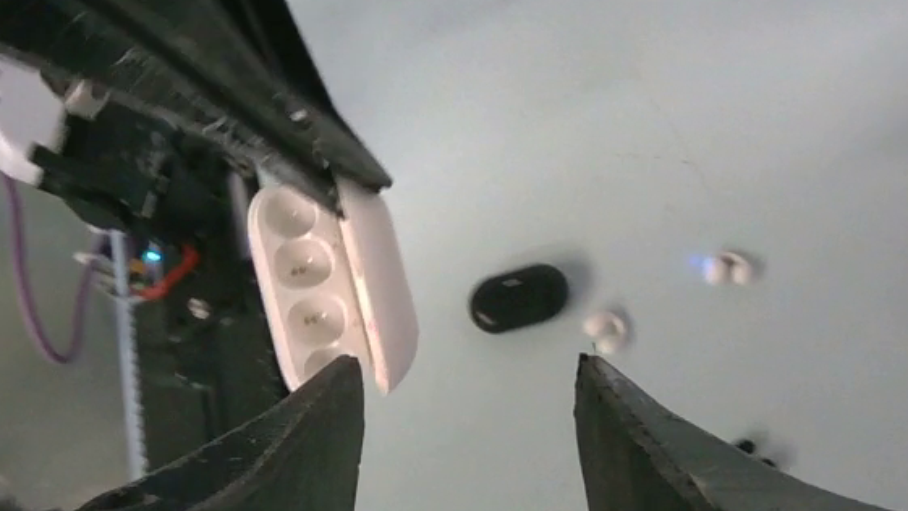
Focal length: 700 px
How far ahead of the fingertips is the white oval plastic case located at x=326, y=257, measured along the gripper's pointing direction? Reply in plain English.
Looks like 55 millimetres.
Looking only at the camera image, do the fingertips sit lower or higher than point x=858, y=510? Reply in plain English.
In the camera image, the fingertips appear higher than point x=858, y=510.
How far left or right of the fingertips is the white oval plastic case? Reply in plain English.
42 millimetres to the left, roughly.
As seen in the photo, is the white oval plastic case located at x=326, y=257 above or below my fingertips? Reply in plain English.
In the photo, the white oval plastic case located at x=326, y=257 is above the fingertips.
